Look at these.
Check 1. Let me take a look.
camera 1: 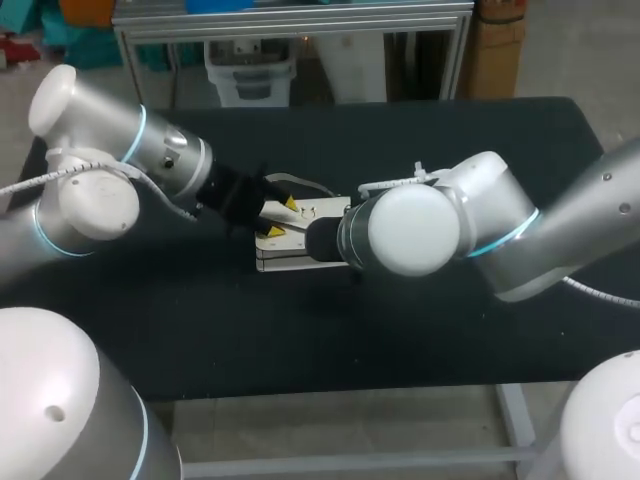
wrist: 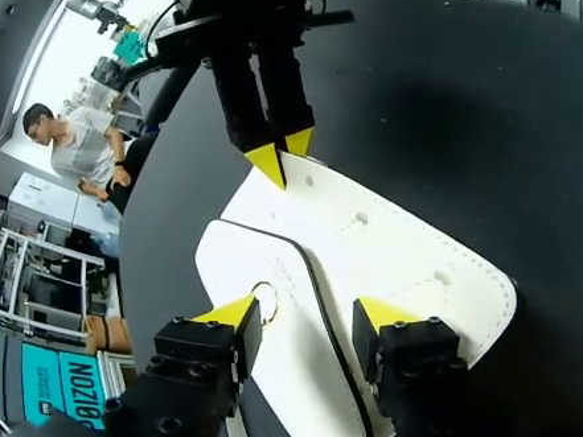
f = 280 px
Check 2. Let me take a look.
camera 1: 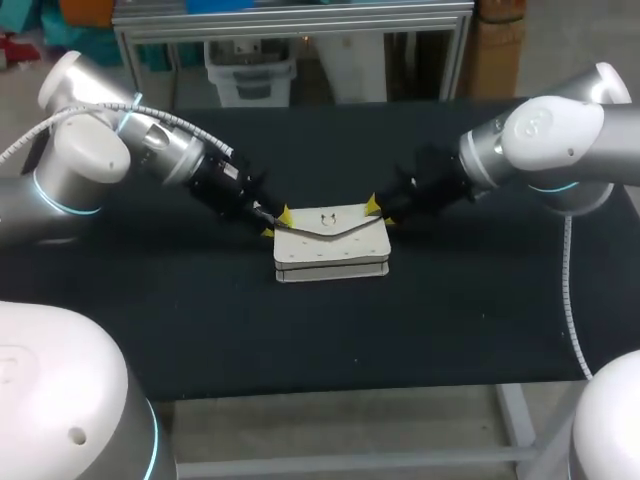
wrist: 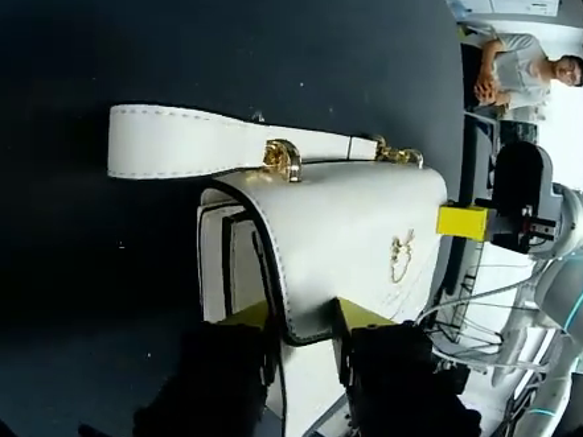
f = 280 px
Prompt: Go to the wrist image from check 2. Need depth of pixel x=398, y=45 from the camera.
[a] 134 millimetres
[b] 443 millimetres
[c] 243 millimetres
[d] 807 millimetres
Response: c

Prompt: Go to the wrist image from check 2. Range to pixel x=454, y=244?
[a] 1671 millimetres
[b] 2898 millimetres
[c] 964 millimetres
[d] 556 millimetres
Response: c

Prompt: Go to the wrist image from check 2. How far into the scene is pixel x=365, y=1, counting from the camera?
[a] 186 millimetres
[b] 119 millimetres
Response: a

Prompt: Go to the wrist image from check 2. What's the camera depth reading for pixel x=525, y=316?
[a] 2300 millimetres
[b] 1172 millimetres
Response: b

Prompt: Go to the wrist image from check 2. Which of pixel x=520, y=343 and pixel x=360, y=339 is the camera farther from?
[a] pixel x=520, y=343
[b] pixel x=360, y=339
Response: a

